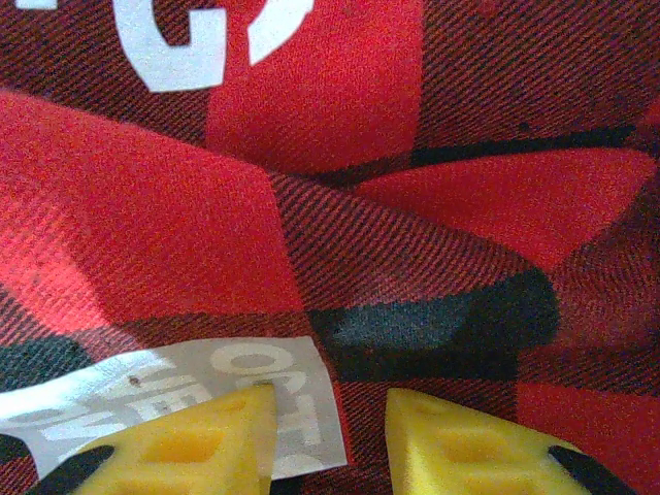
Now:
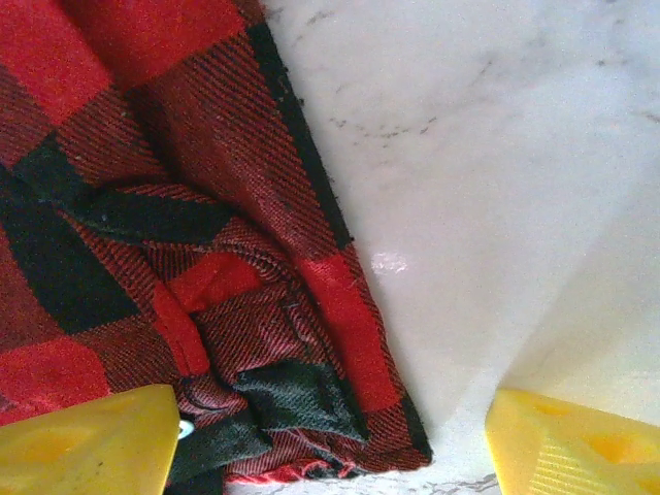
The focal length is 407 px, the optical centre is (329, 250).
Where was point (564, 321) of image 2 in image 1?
out of view
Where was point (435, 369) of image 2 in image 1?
out of view
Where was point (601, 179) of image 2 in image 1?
out of view
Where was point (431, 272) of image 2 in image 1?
out of view
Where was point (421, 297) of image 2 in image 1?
out of view
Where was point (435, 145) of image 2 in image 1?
out of view
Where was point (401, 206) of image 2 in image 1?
out of view
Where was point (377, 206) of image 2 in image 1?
out of view
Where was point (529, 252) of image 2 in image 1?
out of view
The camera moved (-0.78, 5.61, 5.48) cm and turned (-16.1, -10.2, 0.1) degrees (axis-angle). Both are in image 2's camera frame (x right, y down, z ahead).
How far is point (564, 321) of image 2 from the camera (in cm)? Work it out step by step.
Same point in image 1: out of view, so can't triangulate
Estimated depth ≈ 7.5 cm
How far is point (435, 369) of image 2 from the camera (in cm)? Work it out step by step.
Same point in image 1: out of view, so can't triangulate
Estimated depth ≈ 8.9 cm
